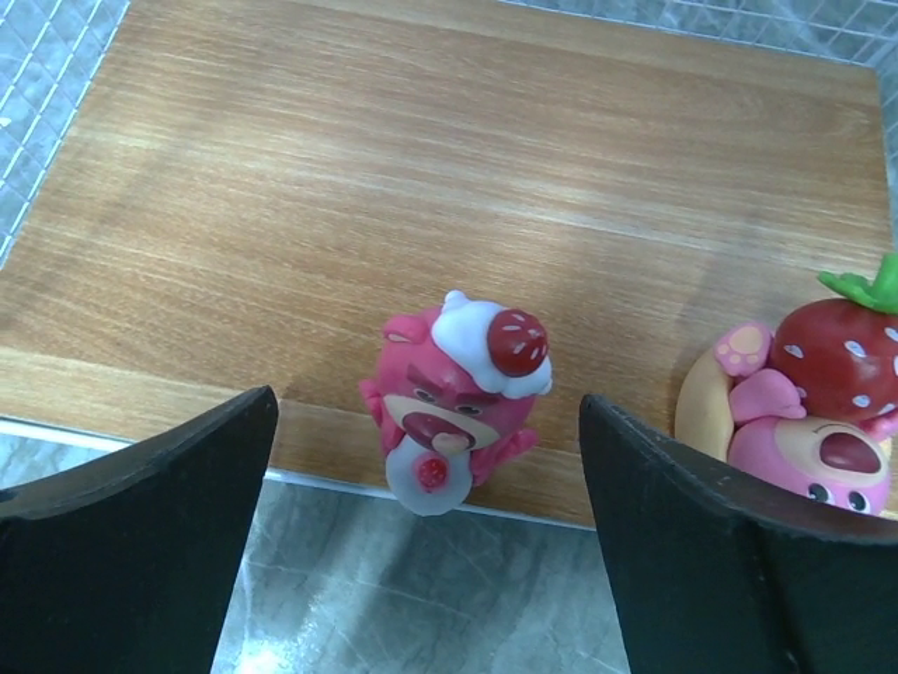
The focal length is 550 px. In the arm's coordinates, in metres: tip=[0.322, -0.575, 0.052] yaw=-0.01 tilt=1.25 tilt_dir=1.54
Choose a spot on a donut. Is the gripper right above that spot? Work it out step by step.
Donut: at (706, 407)
Spot straight below the gripper: (425, 405)
Gap right in the image ≈ 0.077 m
Gap up in the image ≈ 0.001 m
Image right, in the arm's axes = (cos(yaw), sin(yaw)) = (cos(-0.01), sin(-0.01)) = (1.000, -0.010)
Image up, in the arm's axes = (-sin(yaw), cos(yaw)) = (0.010, 1.000)
Move = gap right · image right + gap up · image up = 0.077 · (1.000, -0.010) + 0.001 · (0.010, 1.000) = (0.077, 0.000) m
Goal = tip + move = (0.322, -0.575) + (0.077, 0.000) = (0.399, -0.575) m
Distance to move = √(0.077² + 0.000²) = 0.077 m
Lined up (within 0.02 m)? 0.077 ≥ 0.02, so no
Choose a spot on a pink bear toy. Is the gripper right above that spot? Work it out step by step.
Pink bear toy: at (456, 393)
Spot straight below the gripper: (425, 405)
Gap right in the image ≈ 0.006 m
Gap up in the image ≈ -0.006 m (measured in the arm's xy plane; from this camera angle, the point appears above the landing spot)
Image right, in the arm's axes = (cos(yaw), sin(yaw)) = (cos(-0.01), sin(-0.01)) = (1.000, -0.010)
Image up, in the arm's axes = (-sin(yaw), cos(yaw)) = (0.010, 1.000)
Move = gap right · image right + gap up · image up = 0.006 · (1.000, -0.010) + (-0.006) · (0.010, 1.000) = (0.006, -0.006) m
Goal = tip + move = (0.322, -0.575) + (0.006, -0.006) = (0.328, -0.581) m
Distance to move = √(0.006² + (-0.006)²) = 0.008 m
Lined up (within 0.02 m)? 0.008 < 0.02, so yes
